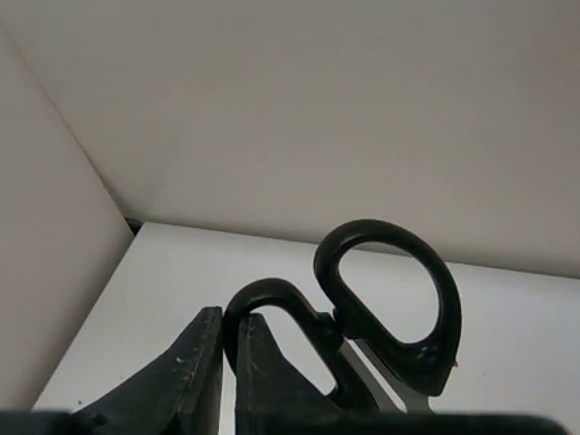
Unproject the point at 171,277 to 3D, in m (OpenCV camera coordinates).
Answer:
(-0.137, 0.069, 0.596)

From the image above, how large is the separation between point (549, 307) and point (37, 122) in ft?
1.706

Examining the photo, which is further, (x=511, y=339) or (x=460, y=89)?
(x=511, y=339)

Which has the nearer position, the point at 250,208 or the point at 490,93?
the point at 490,93

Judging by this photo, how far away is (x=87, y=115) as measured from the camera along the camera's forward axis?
1.783 ft

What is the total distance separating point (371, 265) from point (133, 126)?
0.915 feet

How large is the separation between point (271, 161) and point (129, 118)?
15.1 centimetres

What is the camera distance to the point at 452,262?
0.521 metres

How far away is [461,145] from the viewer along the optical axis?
0.418 meters

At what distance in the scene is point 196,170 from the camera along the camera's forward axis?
1.820ft

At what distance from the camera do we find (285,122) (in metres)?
0.460

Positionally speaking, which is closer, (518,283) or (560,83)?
(560,83)

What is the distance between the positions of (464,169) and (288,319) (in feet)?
0.709

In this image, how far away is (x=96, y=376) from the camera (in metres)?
0.528

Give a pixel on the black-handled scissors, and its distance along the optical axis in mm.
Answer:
(418, 319), 487 mm

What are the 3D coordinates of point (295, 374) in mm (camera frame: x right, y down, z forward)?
(1, 29, 96)

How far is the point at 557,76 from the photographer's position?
35.2 cm

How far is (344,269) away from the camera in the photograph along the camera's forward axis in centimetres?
54.7
